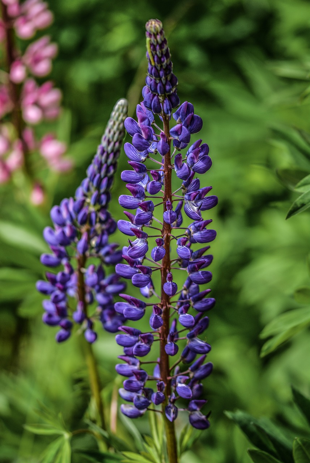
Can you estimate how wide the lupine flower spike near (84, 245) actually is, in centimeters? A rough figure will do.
My estimate is 6 cm.
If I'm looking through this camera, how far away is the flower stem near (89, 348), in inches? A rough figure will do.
Somewhere near 22 in.
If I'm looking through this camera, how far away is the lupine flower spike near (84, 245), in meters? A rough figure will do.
Estimated at 0.52 m.
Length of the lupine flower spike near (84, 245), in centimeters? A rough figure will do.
Estimated 18 cm.
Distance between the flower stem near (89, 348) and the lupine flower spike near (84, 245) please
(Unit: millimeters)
roughly 88 mm
